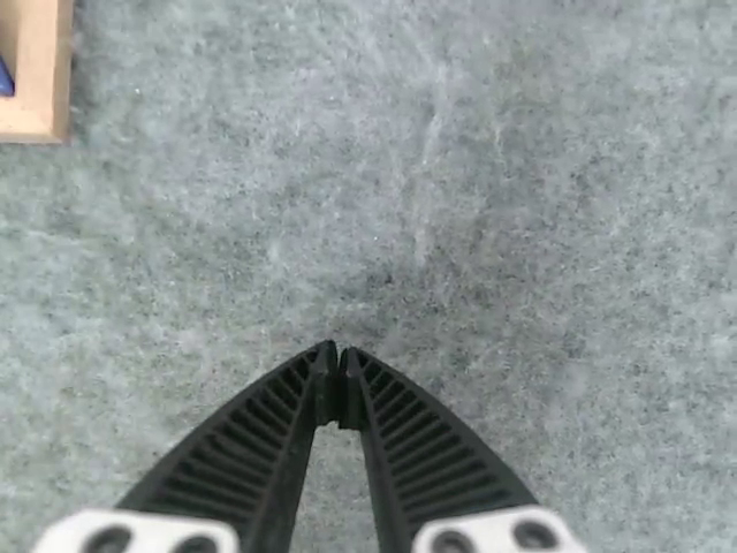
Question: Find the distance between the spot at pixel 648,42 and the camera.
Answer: Around 18.0 centimetres.

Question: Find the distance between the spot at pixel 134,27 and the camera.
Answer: Around 15.3 centimetres.

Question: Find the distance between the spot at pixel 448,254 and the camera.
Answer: Around 16.4 centimetres.

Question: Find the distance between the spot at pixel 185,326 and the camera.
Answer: Around 15.0 centimetres.

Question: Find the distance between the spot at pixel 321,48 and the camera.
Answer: Around 16.1 centimetres.

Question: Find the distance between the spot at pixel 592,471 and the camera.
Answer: Around 16.7 centimetres.

